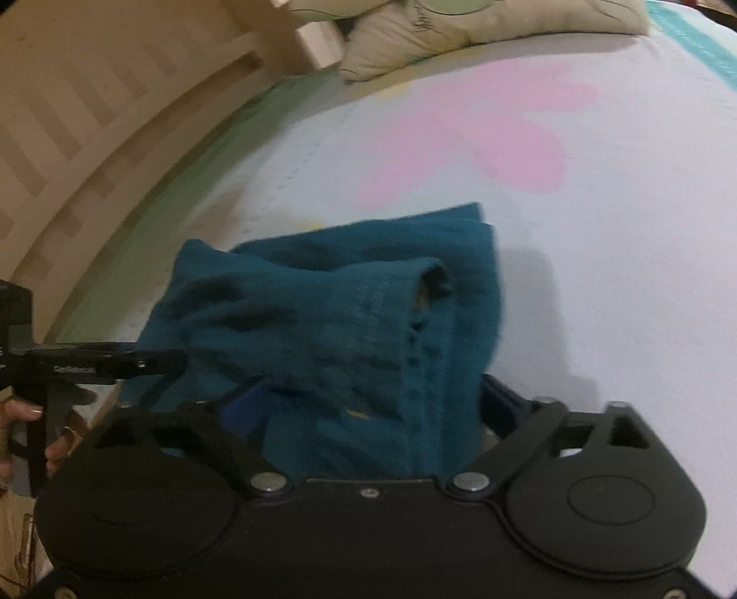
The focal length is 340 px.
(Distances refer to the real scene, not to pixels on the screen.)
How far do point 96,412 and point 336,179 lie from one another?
0.37 metres

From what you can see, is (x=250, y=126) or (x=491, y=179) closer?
(x=491, y=179)

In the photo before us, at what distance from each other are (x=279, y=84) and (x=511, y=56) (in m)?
0.85

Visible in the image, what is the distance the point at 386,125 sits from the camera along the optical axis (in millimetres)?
341

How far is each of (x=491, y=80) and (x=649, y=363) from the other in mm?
349

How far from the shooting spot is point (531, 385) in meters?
0.12

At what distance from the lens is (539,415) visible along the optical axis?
79 millimetres

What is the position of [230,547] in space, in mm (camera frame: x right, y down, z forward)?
(-22, 37, 41)

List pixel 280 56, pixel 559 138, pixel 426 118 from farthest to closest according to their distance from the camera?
pixel 280 56, pixel 426 118, pixel 559 138

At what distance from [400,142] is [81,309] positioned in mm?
742

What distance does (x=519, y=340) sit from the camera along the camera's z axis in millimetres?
134

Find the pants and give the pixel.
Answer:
(349, 332)

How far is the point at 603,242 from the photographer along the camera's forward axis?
139mm

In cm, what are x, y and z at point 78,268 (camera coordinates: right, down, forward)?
(-63.5, -8.7, 53.5)

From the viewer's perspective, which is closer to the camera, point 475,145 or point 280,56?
point 475,145

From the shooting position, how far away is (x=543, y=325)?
0.13 m

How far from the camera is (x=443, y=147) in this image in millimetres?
257

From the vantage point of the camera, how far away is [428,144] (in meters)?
0.27
